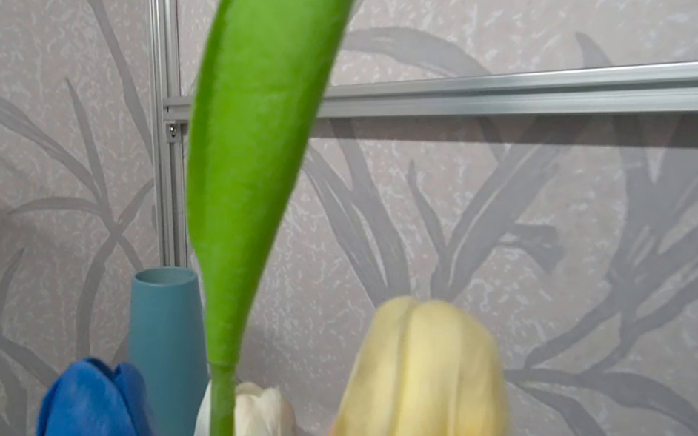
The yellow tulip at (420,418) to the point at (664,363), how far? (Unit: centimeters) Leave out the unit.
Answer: 42.4
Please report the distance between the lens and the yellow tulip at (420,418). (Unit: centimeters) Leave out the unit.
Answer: 10.0
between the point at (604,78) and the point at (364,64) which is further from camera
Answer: point at (364,64)
